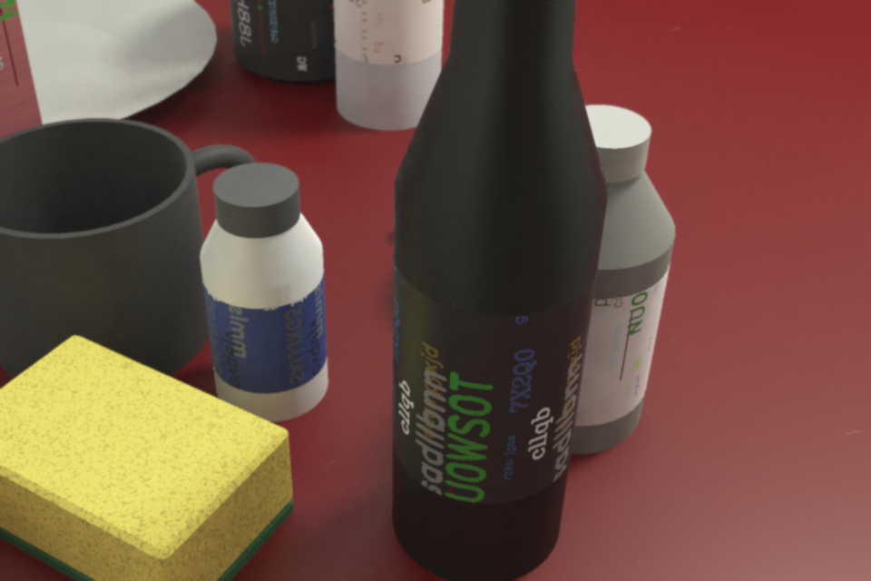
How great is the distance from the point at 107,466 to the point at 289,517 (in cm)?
6.9

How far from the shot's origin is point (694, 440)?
0.423 metres

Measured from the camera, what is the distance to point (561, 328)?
30.6cm

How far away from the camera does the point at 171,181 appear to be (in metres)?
0.460

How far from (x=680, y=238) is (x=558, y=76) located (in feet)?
0.912

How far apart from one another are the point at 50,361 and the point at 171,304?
0.056 metres

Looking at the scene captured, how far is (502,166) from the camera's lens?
277 mm

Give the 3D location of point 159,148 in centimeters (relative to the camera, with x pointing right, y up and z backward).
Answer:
(-11.5, 5.9, -45.5)

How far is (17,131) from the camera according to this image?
0.450m

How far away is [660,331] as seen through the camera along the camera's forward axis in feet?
1.565

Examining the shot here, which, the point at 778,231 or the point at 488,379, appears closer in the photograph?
the point at 488,379

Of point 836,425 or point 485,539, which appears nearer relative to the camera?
point 485,539

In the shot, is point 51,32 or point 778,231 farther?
point 51,32

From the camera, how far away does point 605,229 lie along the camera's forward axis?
36.3 cm

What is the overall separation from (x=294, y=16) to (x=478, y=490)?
373 millimetres

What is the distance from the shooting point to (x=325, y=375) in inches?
17.12

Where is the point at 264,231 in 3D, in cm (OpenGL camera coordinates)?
(-6.0, 2.1, -38.1)

